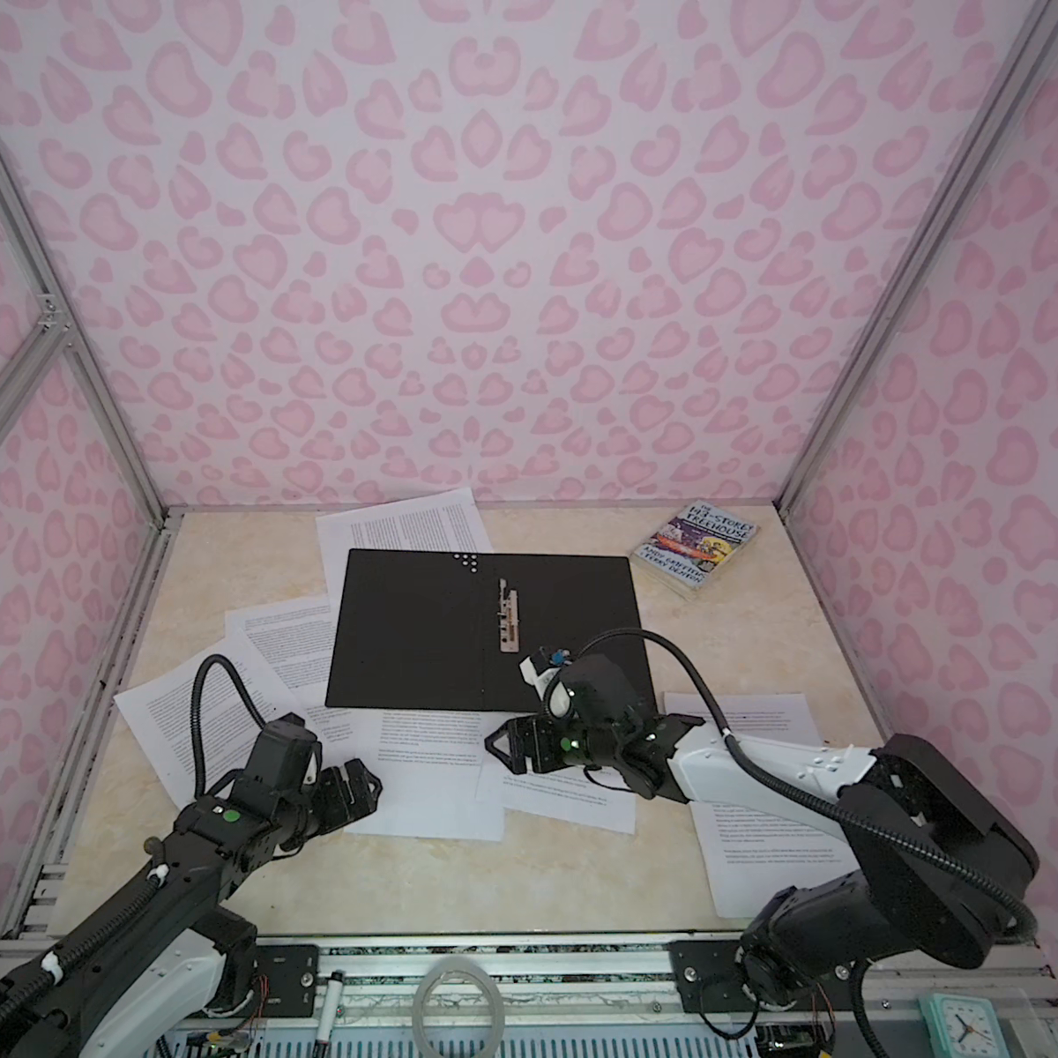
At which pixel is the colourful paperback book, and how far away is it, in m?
(696, 543), 1.147 m
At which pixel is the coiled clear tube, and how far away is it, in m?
(450, 963), 0.785 m
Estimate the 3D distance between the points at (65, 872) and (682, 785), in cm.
75.3
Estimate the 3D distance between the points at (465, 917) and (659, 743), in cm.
33.9
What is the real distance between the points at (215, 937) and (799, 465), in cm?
116.4
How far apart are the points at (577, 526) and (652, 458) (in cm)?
18.3
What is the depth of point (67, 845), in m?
0.870
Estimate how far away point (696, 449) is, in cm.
118.3
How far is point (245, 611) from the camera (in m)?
1.091
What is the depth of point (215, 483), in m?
1.225
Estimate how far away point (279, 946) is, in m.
0.775
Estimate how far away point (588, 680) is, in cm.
69.9
